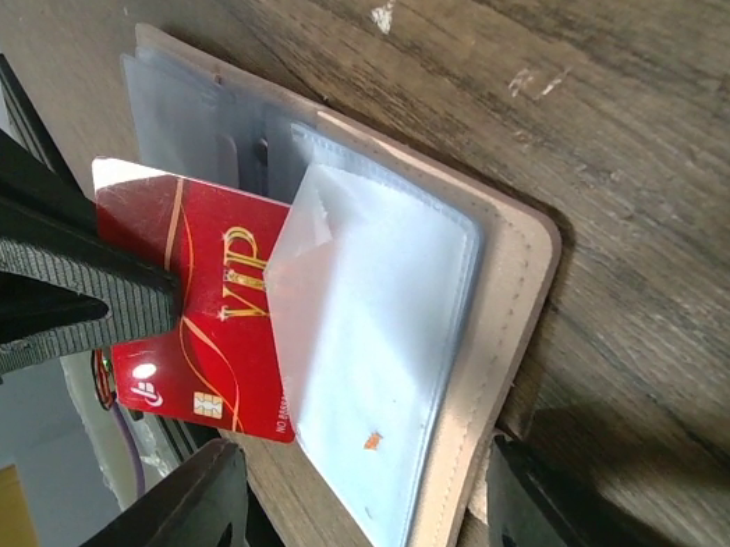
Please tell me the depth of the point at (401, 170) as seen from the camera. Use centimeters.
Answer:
9.6cm
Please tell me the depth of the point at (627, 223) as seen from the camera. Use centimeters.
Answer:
6.9cm
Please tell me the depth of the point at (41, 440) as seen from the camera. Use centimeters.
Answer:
342.8cm
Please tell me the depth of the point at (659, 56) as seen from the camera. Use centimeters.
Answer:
6.1cm
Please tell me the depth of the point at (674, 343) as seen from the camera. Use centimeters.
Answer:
6.8cm
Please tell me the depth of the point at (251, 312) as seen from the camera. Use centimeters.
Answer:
13.0cm
